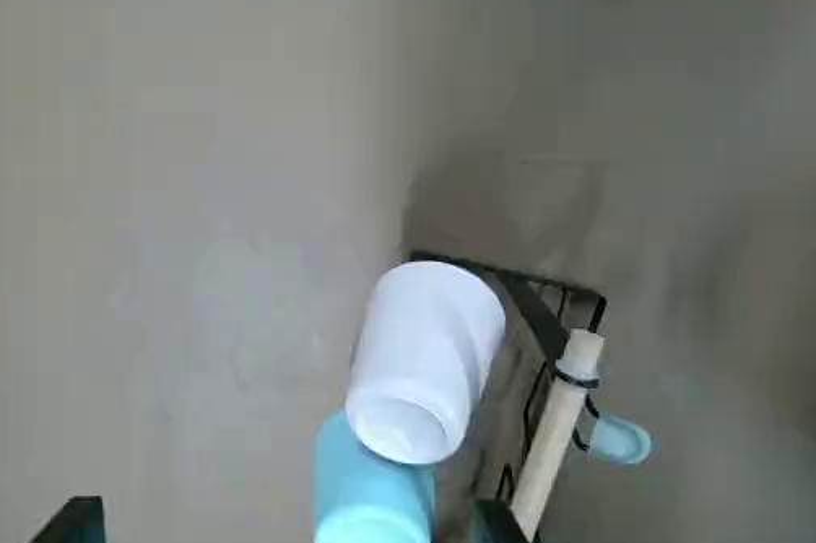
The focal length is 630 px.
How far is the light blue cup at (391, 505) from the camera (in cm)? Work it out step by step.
Real span ≈ 5.9 cm
Opposite edges: (316, 504), (435, 506)
Span in pixels = √((435 − 316)² + (506 − 504)²) = 119 px
Depth = focal length × real span ÷ span in pixels = 630 × 5.9 ÷ 119 = 31.2 cm
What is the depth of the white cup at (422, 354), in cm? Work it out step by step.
Real span ≈ 10.6 cm
Opposite edges: (386, 458), (454, 266)
Span in pixels = √((454 − 386)² + (458 − 266)²) = 204 px
Depth = focal length × real span ÷ span in pixels = 630 × 10.6 ÷ 204 = 32.7 cm
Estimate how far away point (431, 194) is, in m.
0.42
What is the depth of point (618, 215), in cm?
41.3
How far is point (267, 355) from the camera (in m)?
0.46
